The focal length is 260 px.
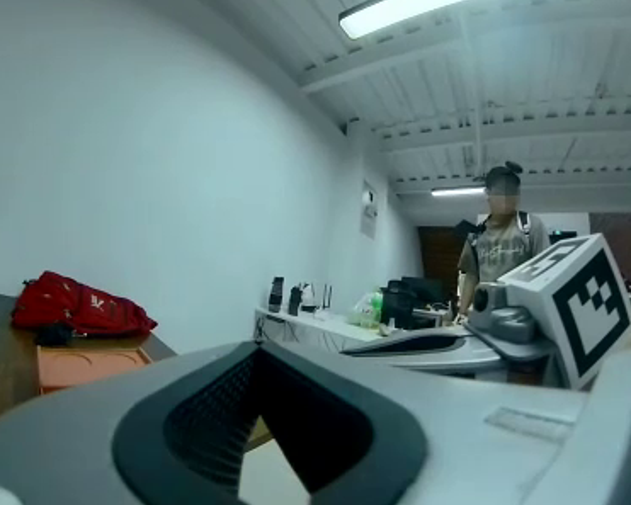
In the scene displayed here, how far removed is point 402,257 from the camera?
5.202m

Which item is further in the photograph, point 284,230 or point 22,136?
point 284,230

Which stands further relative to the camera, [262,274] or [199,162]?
[262,274]

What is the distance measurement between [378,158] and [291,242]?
6.518 ft

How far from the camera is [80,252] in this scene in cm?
83.9

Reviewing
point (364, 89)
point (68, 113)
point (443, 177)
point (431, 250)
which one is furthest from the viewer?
point (431, 250)

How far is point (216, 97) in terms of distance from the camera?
1411 mm

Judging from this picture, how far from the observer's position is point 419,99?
8.388 ft

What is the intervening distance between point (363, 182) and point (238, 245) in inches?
70.61

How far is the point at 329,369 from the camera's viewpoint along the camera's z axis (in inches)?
3.57

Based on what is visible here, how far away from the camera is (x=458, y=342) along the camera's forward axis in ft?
0.590

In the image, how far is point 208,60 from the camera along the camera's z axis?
1.308m

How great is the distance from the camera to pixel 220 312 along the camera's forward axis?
1585 millimetres

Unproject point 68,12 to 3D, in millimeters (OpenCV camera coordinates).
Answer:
(-1110, -1166, 540)

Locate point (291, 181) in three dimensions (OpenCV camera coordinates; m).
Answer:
(-0.190, -0.611, 2.146)

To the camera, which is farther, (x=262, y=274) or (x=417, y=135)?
(x=417, y=135)

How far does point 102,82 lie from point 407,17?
1.697 meters

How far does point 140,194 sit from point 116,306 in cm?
59.7

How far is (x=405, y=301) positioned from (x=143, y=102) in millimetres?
3442

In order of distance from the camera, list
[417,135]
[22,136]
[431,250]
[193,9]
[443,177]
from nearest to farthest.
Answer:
[22,136], [193,9], [417,135], [443,177], [431,250]

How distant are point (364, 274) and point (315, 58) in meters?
2.336

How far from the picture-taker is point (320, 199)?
8.465 feet

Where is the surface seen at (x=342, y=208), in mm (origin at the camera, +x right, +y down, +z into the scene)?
(308, -483, 2860)
